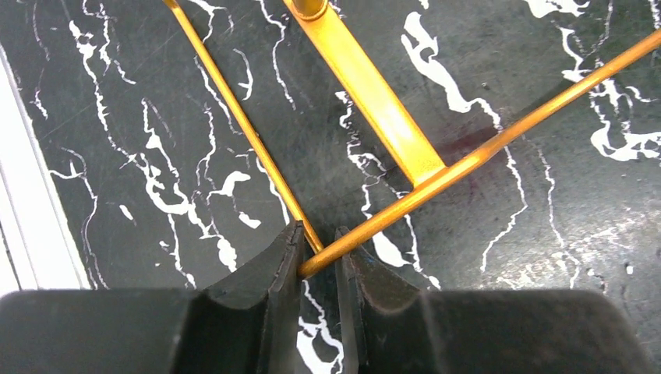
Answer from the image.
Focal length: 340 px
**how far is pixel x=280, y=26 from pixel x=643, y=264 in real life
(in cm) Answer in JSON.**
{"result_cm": 18.6}

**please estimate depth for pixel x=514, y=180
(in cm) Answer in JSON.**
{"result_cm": 14.0}

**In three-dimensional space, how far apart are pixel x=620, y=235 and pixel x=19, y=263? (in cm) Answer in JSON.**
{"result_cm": 33.4}

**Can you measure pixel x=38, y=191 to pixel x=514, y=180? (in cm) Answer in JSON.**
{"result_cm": 26.7}

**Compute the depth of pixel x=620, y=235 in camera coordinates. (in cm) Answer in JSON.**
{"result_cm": 13.2}

